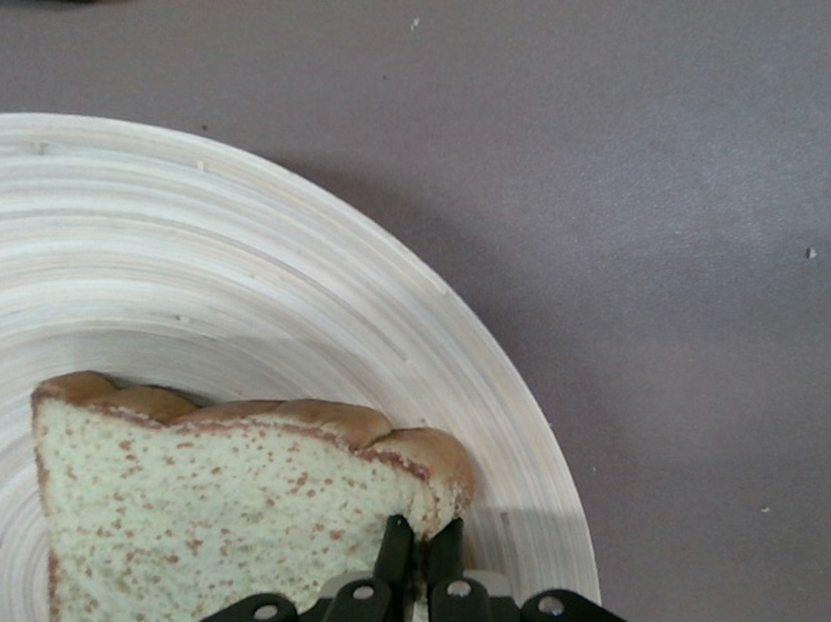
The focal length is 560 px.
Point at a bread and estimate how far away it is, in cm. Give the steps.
Position in the image: (186, 508)
Edge pixels: (49, 531), (471, 497)
Span in pixels = √((471 − 49)² + (531 − 497)²) = 423 px
Actual span ≈ 12.7 cm
Distance from the camera = focal length × actual span / span in pixels = 560 × 12.7 / 423 = 16.8 cm
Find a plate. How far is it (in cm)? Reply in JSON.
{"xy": [169, 258], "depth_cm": 15.9}
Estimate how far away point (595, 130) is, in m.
0.18
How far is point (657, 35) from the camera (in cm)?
17.4
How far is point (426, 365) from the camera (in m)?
0.15
